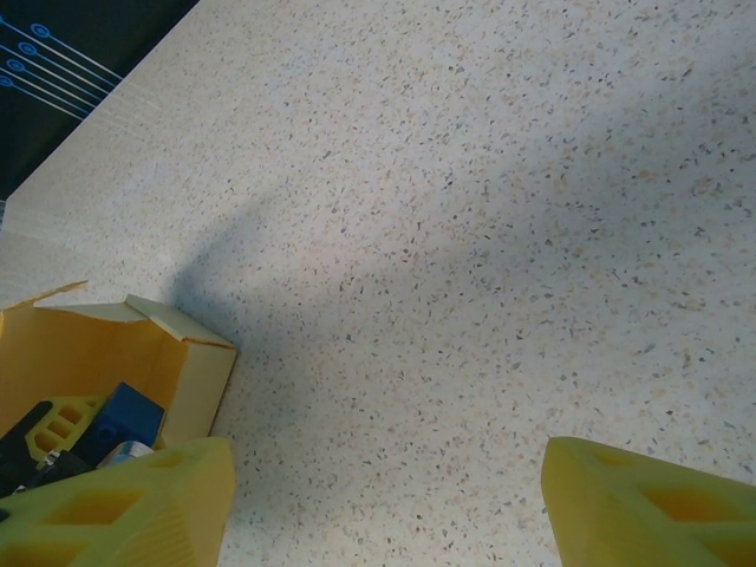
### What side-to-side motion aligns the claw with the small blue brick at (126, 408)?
14.0 cm left.

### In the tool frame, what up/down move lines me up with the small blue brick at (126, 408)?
9.8 cm down.

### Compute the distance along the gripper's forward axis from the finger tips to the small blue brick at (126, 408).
12.7 cm.

